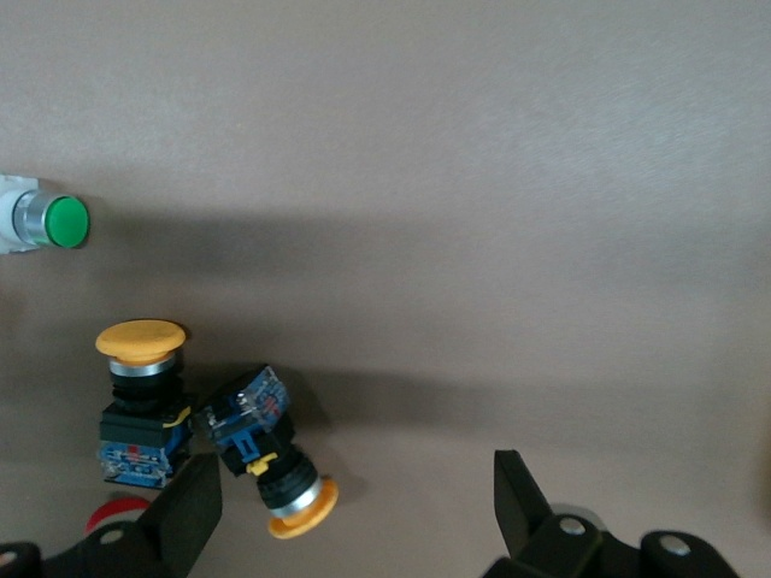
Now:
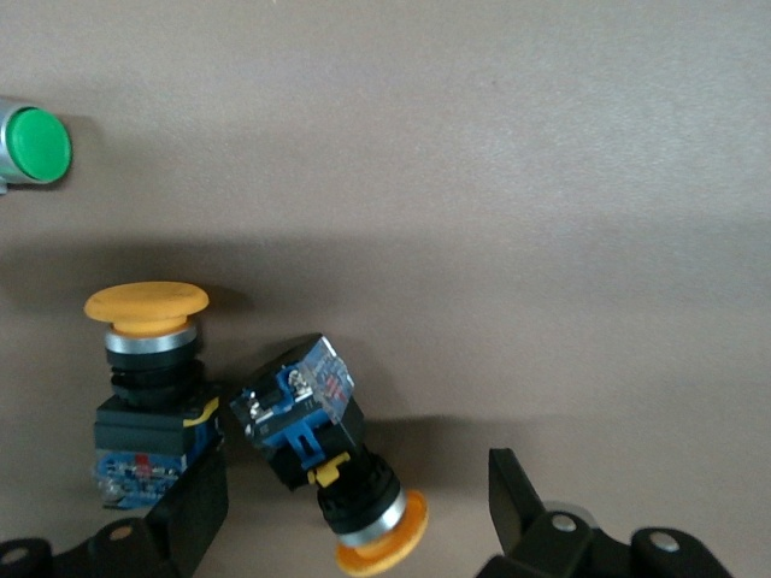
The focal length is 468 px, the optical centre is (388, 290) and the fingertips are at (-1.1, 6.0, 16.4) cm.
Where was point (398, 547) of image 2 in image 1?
[309, 519]
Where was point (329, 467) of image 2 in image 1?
[262, 462]
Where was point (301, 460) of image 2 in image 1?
[243, 456]
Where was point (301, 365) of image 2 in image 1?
[245, 391]
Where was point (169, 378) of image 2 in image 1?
[154, 394]
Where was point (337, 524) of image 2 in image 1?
[269, 501]
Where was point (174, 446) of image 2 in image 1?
[155, 441]
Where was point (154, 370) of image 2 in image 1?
[144, 388]
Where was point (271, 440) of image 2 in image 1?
[223, 441]
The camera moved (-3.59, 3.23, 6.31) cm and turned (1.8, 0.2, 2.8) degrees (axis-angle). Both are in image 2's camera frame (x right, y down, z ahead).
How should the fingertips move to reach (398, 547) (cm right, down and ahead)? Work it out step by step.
Match in image 1: (309, 519)
Lens distortion: small
Corrected for the turn = (309, 519) rotated by (-1.8, -0.2, -2.8) degrees = (318, 541)
Disparity in x = 318 - 398 = -80 px
Pixels from centre = 318 - 388 = -70 px
Depth = (focal length * move right - pixels from centre * move ahead) / disparity = (468 * (-3.59) - (-70) * 6.31) / (-80) = (-1680.12 - (-441.7)) / (-80) = -1238.42 / (-80) = 15.5 cm
Right of the camera = (x - centre x) * depth / focal length = (398 - 388) * 15.5 / 468 = 0.3 cm
Down from the camera = (y - centre y) * depth / focal length = (547 - 290) * 15.5 / 468 = 8.5 cm
Offset = (right, down, depth) - fingertips = (0.3, 8.5, 15.5) - (-1.1, 6.0, 16.4) = (1.4, 2.5, -0.9) cm
Would closing now pinch that exact spot? no
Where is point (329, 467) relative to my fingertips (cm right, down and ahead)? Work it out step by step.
Match in image 1: (262, 462)
Lens distortion: small
Corrected for the turn = (262, 462) rotated by (-1.8, -0.2, -2.8) degrees = (268, 485)
Disparity in x = 268 - 329 = -61 px
Pixels from centre = 268 - 388 = -120 px
Depth = (focal length * move right - pixels from centre * move ahead) / disparity = (468 * (-3.59) - (-120) * 6.31) / (-61) = (-1680.12 - (-757.2)) / (-61) = -922.92 / (-61) = 15.1 cm
Right of the camera = (x - centre x) * depth / focal length = (329 - 388) * 15.1 / 468 = -1.9 cm
Down from the camera = (y - centre y) * depth / focal length = (467 - 290) * 15.1 / 468 = 5.7 cm
Offset = (right, down, depth) - fingertips = (-1.9, 5.7, 15.1) - (-1.1, 6.0, 16.4) = (-0.8, -0.3, -1.3) cm
Would closing now pinch that exact spot? yes
